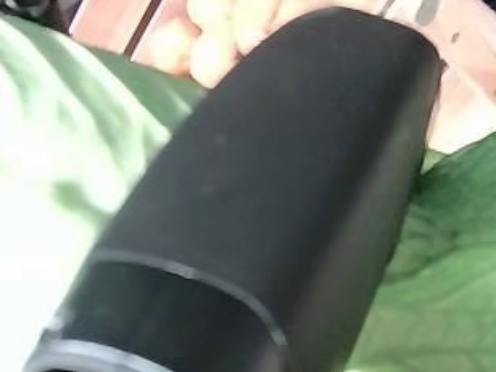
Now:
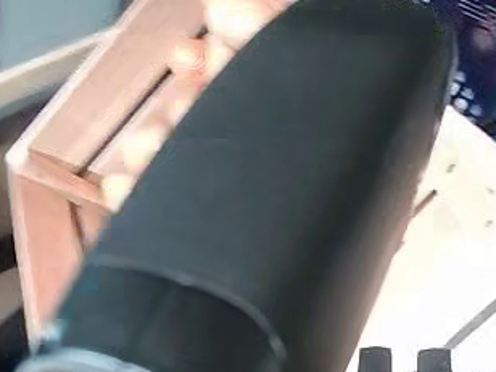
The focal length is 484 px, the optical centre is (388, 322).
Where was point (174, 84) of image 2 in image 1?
out of view
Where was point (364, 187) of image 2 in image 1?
on the gripper
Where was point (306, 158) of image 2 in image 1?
on the gripper
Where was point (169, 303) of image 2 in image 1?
on the gripper
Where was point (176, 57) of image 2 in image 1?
out of view
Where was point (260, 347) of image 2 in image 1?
on the gripper
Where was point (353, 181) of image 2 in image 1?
on the gripper
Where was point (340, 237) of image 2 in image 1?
on the gripper
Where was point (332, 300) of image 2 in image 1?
on the gripper
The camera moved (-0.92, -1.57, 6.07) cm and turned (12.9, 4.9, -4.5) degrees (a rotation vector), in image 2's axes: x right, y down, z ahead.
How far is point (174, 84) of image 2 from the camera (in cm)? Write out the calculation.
Match in image 1: out of view, so can't triangulate
Estimated depth ≈ 60.4 cm
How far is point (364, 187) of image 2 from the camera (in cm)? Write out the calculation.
Match in image 1: it moves with the camera, so can't triangulate
Estimated depth ≈ 7.1 cm
